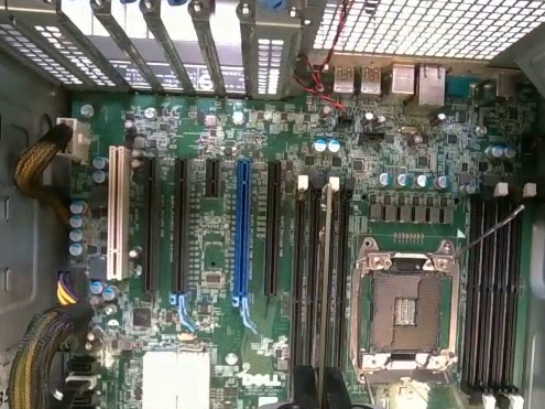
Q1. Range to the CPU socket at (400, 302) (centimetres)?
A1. 30.4 centimetres

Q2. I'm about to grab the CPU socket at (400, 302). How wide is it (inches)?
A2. 3.0 inches

